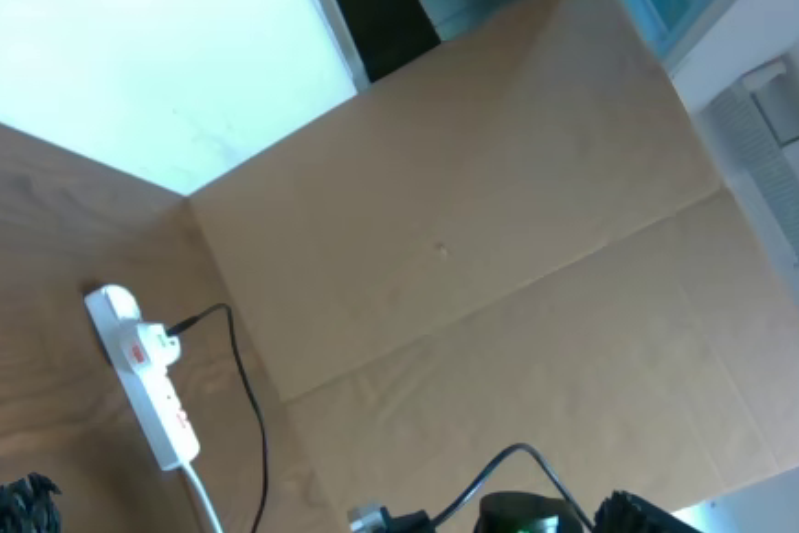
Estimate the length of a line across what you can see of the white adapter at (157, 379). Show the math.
True size ≈ 20.5 cm
Edge pixels: (113, 286), (194, 457)
Size in pixels = √((194 − 113)² + (457 − 286)²) = 189 px
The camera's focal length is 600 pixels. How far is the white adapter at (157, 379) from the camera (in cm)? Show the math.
Distance from the camera = focal length × true size ÷ size in pixels = 600 × 20.5 ÷ 189 = 65.1 cm
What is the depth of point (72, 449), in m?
0.518
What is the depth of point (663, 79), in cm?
87.4
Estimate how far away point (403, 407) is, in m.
0.995
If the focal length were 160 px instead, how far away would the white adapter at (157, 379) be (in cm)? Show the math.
Distance from the camera = focal length × true size ÷ size in pixels = 160 × 20.5 ÷ 189 = 17.4 cm
